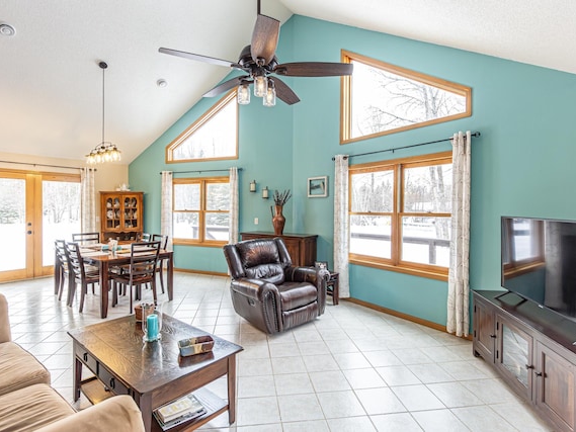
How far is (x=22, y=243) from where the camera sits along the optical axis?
5.85 m

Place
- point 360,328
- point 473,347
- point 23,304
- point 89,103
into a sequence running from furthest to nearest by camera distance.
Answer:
1. point 89,103
2. point 23,304
3. point 360,328
4. point 473,347

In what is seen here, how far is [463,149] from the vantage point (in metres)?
3.23

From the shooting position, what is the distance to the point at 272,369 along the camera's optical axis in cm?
274

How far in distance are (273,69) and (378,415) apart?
9.07ft

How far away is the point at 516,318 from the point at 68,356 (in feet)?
12.8

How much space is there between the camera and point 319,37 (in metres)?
5.00

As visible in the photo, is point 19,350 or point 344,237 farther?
point 344,237

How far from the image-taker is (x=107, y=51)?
4500 mm

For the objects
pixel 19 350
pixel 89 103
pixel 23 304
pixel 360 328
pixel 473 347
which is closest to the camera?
pixel 19 350

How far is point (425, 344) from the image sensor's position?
127 inches

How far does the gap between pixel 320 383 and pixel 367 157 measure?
3.06 m

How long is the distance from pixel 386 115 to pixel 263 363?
3.56 meters

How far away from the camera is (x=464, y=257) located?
3.25m

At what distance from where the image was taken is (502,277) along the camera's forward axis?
2.76 m

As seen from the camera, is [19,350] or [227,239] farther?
[227,239]

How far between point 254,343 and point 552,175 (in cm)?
326

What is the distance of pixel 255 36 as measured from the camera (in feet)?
6.78

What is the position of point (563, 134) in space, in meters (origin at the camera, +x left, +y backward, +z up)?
(-2.37, -2.59, 0.71)

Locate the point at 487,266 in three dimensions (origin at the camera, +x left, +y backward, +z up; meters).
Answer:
(-2.11, -3.18, -0.53)

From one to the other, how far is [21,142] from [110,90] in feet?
6.71

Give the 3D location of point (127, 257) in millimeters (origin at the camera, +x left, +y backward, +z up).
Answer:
(2260, -4282, -582)
